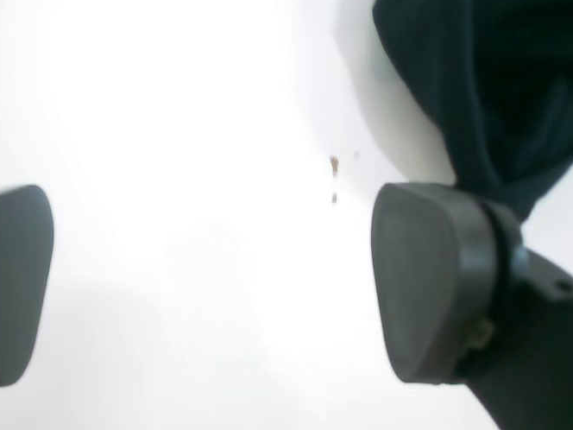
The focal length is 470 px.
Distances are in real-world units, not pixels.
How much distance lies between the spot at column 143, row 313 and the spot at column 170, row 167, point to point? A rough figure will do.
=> The real-world distance between the spot at column 143, row 313 and the spot at column 170, row 167 is approximately 76 mm.
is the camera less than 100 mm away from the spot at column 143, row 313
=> No
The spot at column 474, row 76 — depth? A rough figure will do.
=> The spot at column 474, row 76 is at a depth of 244 mm.
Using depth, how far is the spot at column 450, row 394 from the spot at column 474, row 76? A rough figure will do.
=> A string stretched from the spot at column 450, row 394 to the spot at column 474, row 76 would measure 149 mm.
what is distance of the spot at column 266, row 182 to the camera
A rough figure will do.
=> The spot at column 266, row 182 sits 236 mm from the camera.
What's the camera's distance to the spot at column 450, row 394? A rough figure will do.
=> The spot at column 450, row 394 sits 199 mm from the camera.
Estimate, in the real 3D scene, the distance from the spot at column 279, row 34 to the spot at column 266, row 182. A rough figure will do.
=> The actual distance between the spot at column 279, row 34 and the spot at column 266, row 182 is close to 91 mm.
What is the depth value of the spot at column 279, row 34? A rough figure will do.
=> The distance between the camera and the spot at column 279, row 34 comes out to 269 mm.
